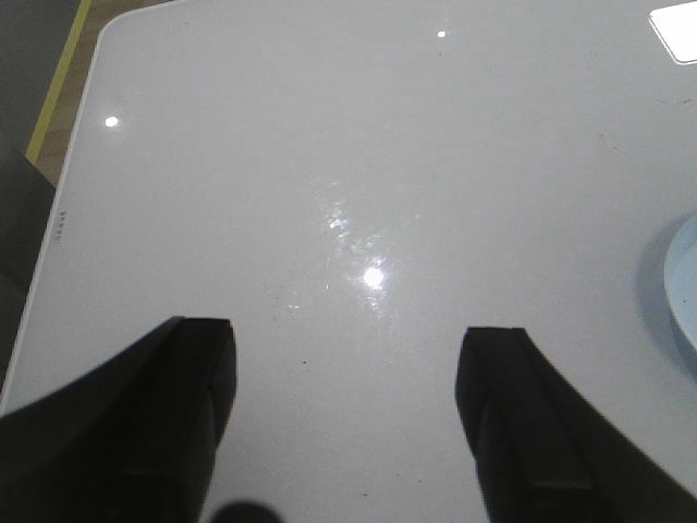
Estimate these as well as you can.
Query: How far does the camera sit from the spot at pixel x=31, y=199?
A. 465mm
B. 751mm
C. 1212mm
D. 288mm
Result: B
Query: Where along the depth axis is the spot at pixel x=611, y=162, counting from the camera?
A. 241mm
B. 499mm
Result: B
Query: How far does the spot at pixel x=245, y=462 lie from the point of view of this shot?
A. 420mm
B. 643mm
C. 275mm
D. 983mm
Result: A
